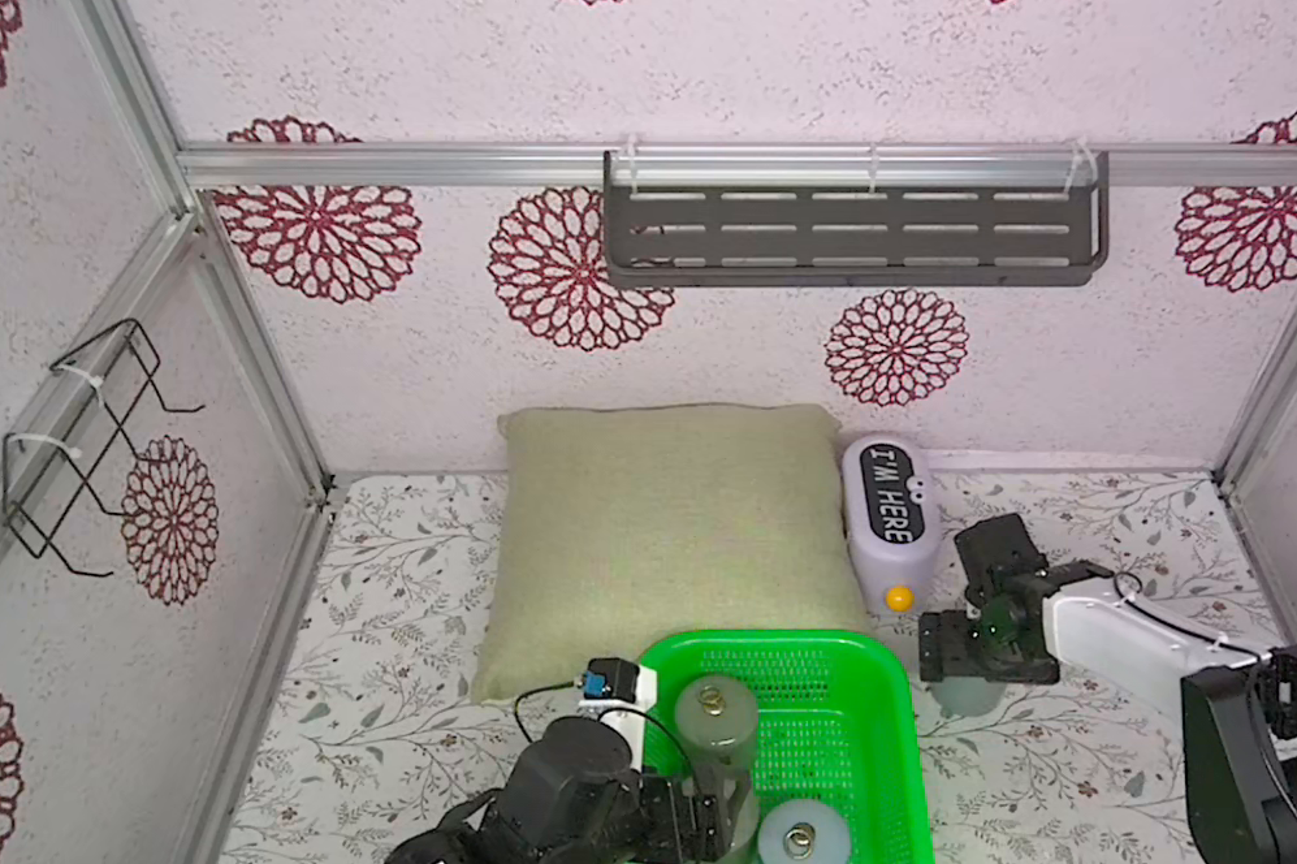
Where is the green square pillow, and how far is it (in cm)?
(714, 519), 101.9 cm
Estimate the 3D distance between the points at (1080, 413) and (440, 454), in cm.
82.3
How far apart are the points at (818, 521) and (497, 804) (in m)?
0.545
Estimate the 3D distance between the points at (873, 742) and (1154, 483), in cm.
55.3
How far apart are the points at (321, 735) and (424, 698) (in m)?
0.108
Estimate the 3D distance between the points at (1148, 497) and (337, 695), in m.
0.994
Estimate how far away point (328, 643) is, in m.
1.086
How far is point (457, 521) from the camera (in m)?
1.195
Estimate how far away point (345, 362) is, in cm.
114.5
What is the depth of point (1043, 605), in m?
0.733
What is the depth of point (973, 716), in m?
1.016
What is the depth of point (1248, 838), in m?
0.529
